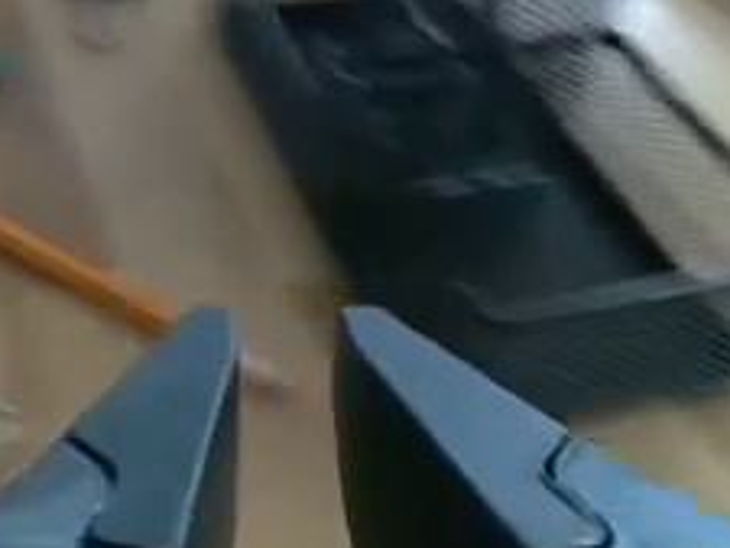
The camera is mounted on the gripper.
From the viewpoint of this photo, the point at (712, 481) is 29.2 cm away.
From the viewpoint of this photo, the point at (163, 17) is 39.5 cm away.
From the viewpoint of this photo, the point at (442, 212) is 34.2 cm away.
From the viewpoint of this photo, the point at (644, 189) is 36.2 cm away.
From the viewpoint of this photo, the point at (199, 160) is 34.1 cm away.
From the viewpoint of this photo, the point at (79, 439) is 7.4 cm away.
